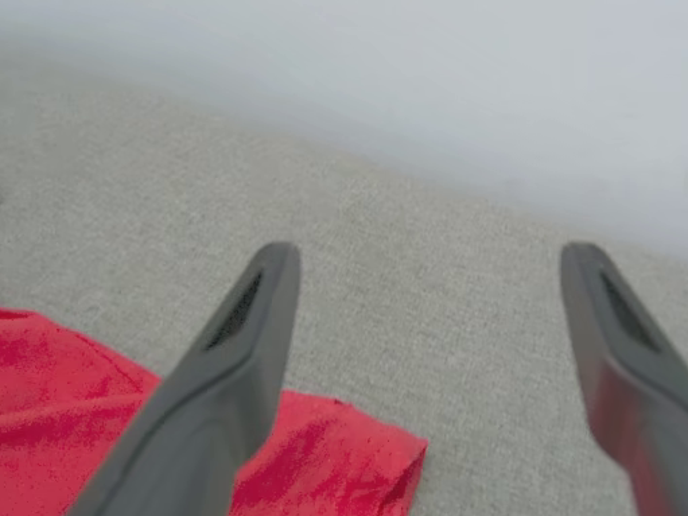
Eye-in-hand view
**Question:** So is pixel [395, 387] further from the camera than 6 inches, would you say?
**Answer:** Yep

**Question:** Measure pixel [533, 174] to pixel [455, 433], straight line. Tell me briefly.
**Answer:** Close to 14.5 inches.

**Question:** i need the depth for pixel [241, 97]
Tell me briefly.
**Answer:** About 27.1 inches.

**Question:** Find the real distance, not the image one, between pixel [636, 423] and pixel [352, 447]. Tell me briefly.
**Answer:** Just about 7.6 inches.

